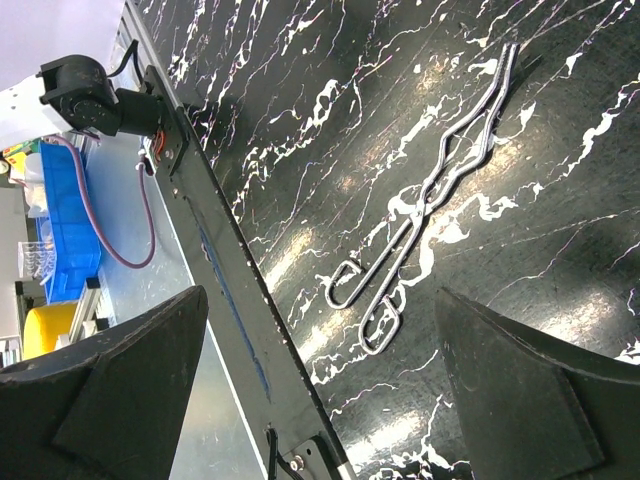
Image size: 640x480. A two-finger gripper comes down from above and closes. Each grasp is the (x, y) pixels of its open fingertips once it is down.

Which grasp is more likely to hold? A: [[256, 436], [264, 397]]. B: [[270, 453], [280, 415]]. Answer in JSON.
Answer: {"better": "B", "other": "misses"}

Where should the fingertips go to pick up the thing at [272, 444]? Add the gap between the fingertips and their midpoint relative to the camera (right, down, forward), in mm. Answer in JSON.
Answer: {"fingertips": [[266, 454], [285, 413]], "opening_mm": 63, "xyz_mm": [-51, 199, 407]}

